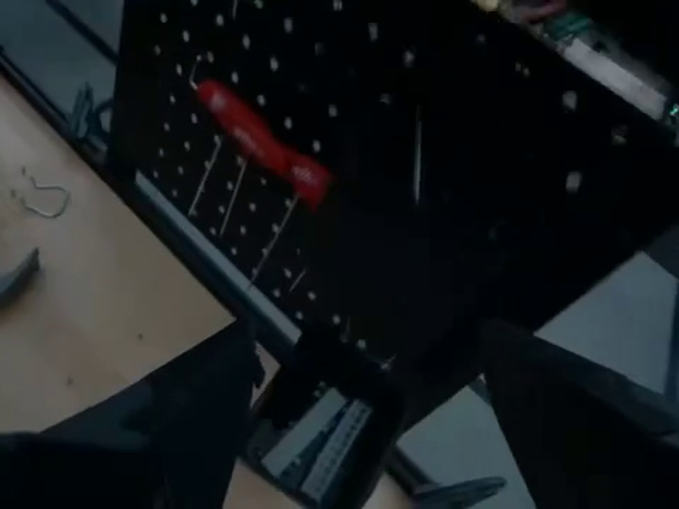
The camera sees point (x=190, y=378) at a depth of 7 centimeters.
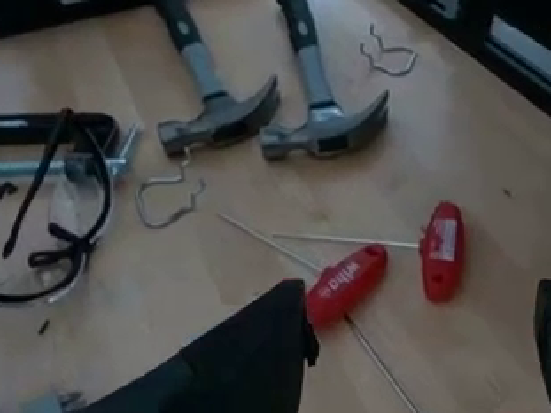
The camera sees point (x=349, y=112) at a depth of 48 centimeters.
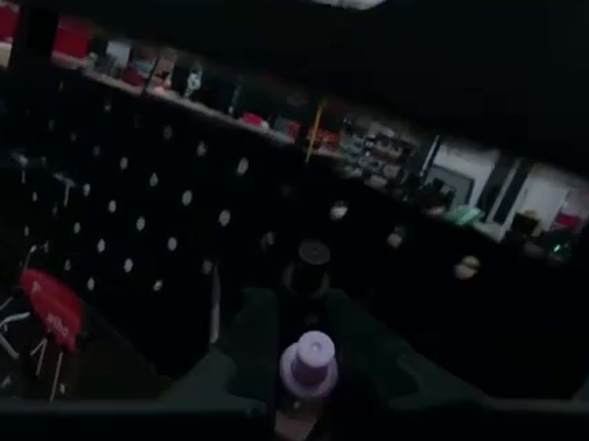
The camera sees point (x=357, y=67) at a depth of 12 centimeters.
